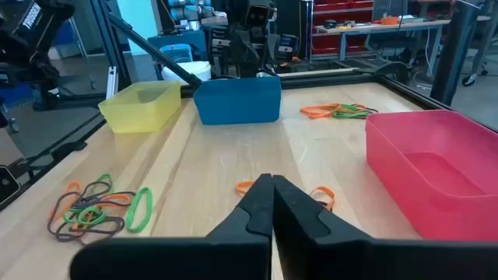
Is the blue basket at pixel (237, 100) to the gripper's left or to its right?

Left.

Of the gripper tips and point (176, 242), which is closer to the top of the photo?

The gripper tips.

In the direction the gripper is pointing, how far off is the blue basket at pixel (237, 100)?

Roughly 41 cm.

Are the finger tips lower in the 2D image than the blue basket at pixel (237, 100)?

Yes.

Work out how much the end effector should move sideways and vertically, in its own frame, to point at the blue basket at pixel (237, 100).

Left by 4 cm / down by 5 cm.

